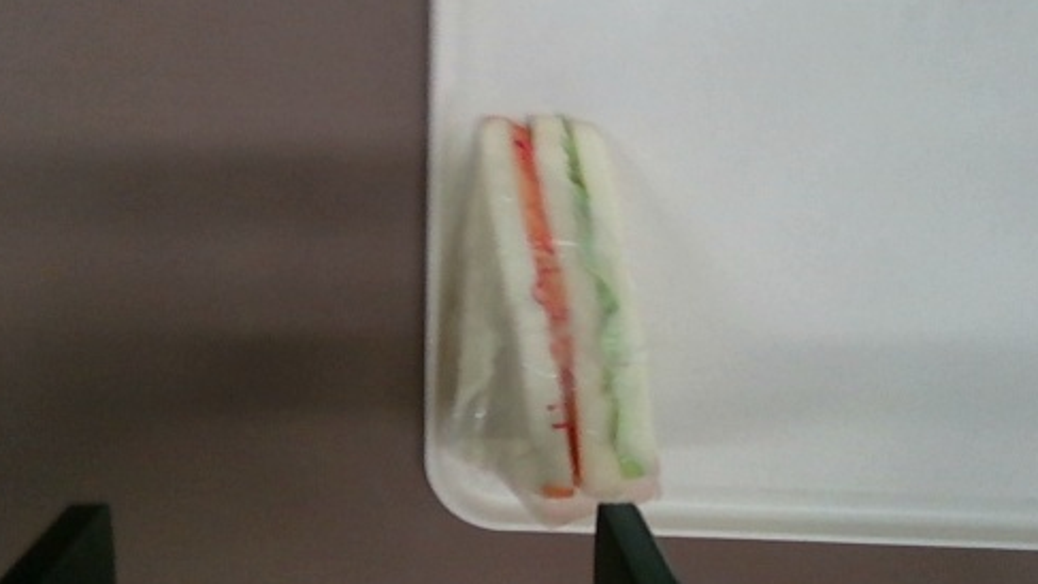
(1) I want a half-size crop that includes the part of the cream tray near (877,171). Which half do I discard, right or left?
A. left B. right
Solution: A
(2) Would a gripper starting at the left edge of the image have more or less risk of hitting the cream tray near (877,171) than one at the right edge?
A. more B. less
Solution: B
